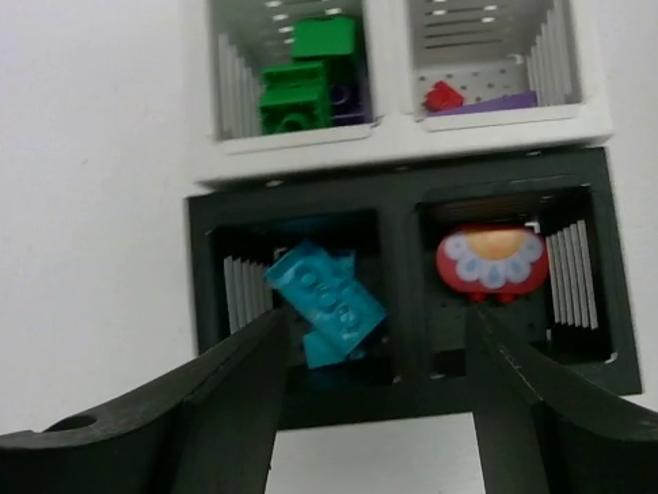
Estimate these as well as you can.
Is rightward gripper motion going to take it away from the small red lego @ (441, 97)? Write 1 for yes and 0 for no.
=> 0
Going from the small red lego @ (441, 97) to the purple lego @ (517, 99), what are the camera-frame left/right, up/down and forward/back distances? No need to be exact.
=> right: 0.04 metres, down: 0.01 metres, back: 0.02 metres
